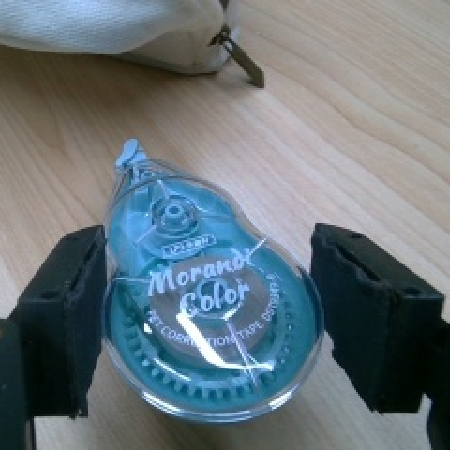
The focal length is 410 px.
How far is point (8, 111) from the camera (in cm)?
17.7
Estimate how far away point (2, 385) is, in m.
0.054
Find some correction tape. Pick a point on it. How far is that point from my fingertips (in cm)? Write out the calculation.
Where the fingertips would meet: at (205, 256), depth ≈ 11.2 cm
Correction tape: at (209, 319), depth ≈ 8.1 cm
Ahead = object depth - fingertip depth = 8.1 - 11.2 = -3.1 cm
Right of the fingertips ≈ -0.2 cm
Down from the fingertips ≈ 1.0 cm
Straight-line distance = sqrt(ahead^2 + right^2 + down^2) = sqrt((-3.1)^2 + (-0.2)^2 + 1.0^2) = 3.3 cm
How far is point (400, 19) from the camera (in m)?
0.205
